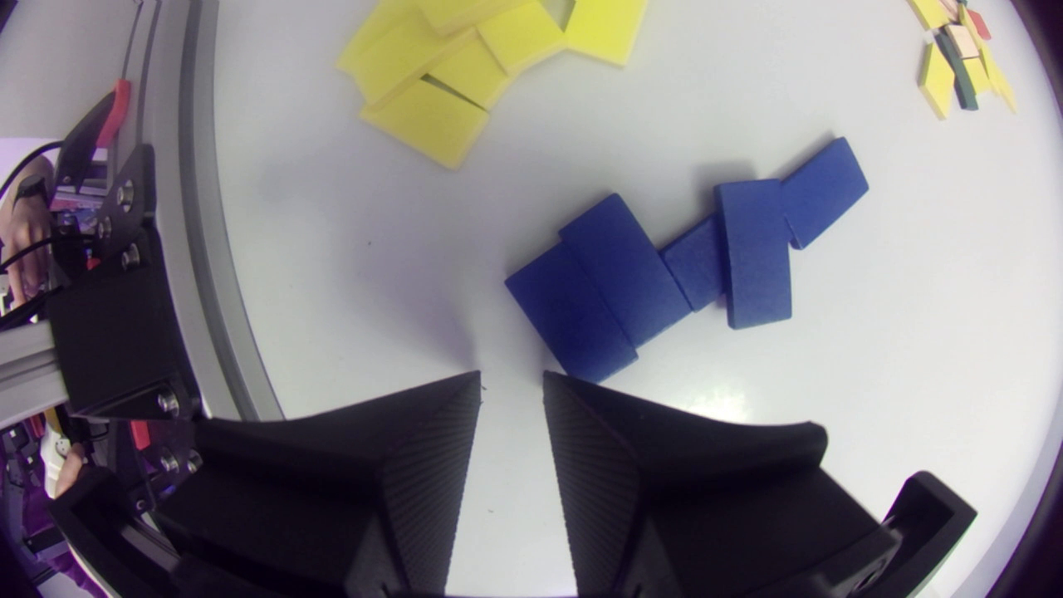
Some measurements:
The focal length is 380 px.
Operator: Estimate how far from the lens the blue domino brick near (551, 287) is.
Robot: 110 millimetres.
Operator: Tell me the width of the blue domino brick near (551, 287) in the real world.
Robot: 21 millimetres.
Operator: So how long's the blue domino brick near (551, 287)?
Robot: 41 millimetres.
